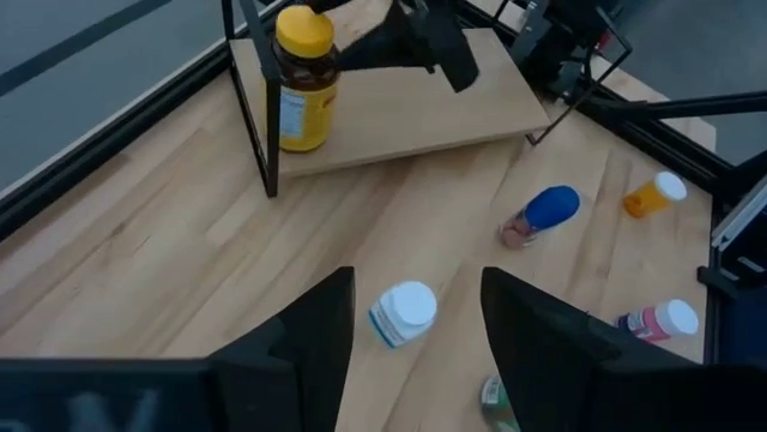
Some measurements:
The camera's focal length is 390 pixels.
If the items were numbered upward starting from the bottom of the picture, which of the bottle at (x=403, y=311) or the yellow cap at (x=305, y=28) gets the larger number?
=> the yellow cap
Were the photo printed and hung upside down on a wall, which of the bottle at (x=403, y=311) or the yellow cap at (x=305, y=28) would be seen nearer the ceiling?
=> the bottle
